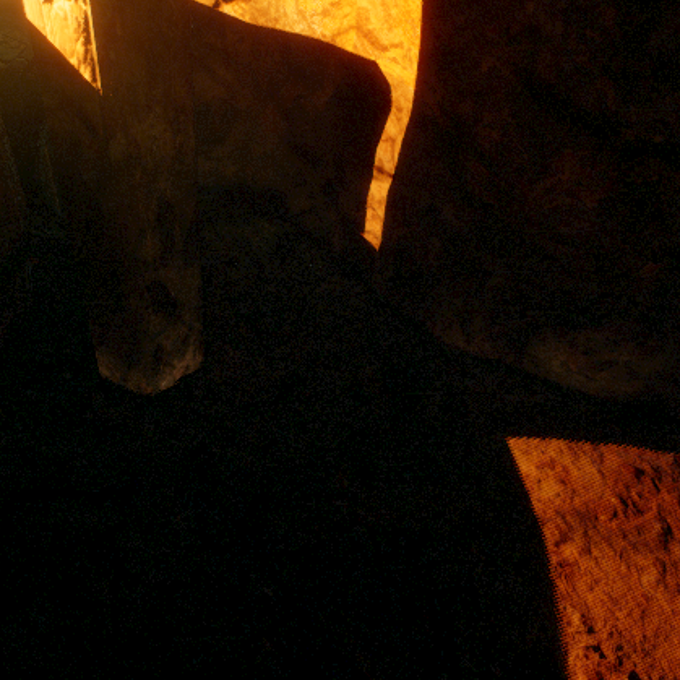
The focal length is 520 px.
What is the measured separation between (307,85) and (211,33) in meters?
0.43

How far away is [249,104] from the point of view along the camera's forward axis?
6.46 ft

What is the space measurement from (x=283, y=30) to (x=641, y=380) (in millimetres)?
1635

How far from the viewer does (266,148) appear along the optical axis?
2060 mm

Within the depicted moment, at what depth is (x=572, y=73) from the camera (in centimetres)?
113

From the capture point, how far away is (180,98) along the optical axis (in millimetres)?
1074

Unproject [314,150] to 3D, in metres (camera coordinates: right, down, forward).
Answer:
(-0.10, -0.73, 1.94)

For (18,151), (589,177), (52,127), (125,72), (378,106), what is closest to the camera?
(125,72)

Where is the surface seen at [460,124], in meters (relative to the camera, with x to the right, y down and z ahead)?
(0.33, -0.60, 1.39)

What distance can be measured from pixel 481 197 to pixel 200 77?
1228 mm

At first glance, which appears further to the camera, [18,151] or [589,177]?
[18,151]

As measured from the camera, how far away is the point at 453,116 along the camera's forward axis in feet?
4.58

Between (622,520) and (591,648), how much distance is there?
37 cm

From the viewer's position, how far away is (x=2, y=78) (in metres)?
1.36

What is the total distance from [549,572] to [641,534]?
1.02 feet

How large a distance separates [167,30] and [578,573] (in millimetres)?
1562

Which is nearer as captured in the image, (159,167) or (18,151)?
(159,167)

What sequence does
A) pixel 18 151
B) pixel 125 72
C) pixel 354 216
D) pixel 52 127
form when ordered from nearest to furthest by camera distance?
pixel 125 72 < pixel 52 127 < pixel 18 151 < pixel 354 216

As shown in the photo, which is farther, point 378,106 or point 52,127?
point 378,106

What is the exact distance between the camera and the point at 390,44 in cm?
147

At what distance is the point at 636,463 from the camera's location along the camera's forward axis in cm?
160

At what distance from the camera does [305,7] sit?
1.57 metres

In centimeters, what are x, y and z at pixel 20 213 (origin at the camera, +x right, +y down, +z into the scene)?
(-78, -31, 124)
